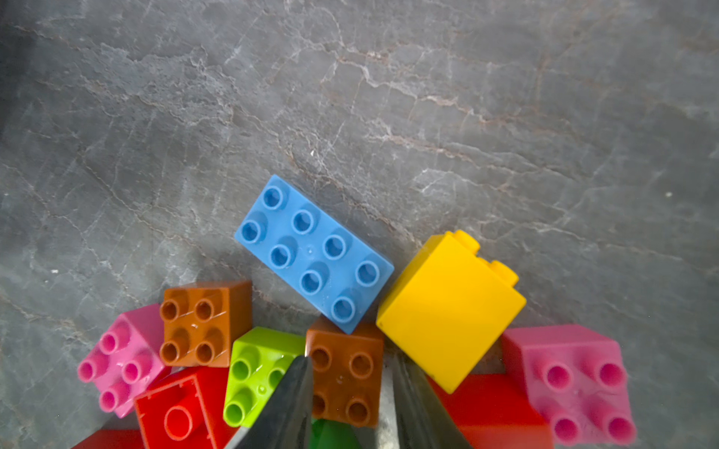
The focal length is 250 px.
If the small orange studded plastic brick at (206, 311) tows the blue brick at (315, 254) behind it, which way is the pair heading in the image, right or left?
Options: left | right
left
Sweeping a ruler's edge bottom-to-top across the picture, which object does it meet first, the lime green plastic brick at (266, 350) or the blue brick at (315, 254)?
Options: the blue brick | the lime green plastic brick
the lime green plastic brick
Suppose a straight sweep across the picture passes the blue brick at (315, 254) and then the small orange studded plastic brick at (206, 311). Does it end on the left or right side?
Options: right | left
left
